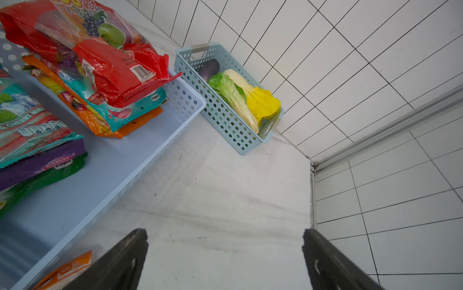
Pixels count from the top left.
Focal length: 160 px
In terms of distance from the viewer, the basket at <217, 112> is, compared with the orange-edged bag at <39, 70>, farther.
In the image, the basket at <217, 112> is, relative to the orange-edged bag at <39, 70>, on the right.
Left/right direction to push the red bag at <76, 32> to the basket at <217, 112>: right.
Gripper direction (vertical, image) to get closer to the orange-edged bag at <39, 70>: up.
Along the camera's depth axis, the basket at <217, 112> relative to the red bag at <76, 32> is farther.
the on-screen vertical direction for getting the basket at <217, 112> to the red bag at <76, 32> is up
